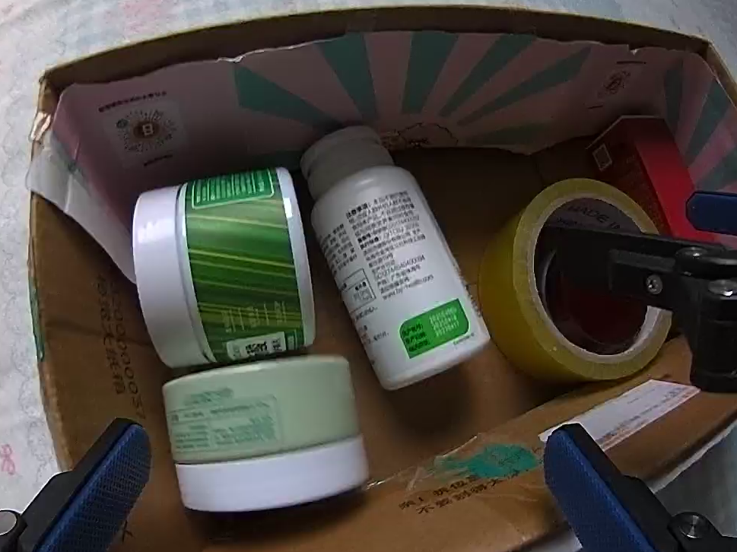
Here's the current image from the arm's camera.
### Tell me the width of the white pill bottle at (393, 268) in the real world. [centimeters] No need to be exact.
I'd estimate 4 cm.

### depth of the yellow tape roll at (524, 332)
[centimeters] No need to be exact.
Its depth is about 18 cm.

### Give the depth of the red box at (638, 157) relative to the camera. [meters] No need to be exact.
It's 0.20 m away.

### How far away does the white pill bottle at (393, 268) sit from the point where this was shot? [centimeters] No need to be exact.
16 cm or so.

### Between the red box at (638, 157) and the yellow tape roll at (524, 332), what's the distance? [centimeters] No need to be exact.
Straight line: 12 cm.

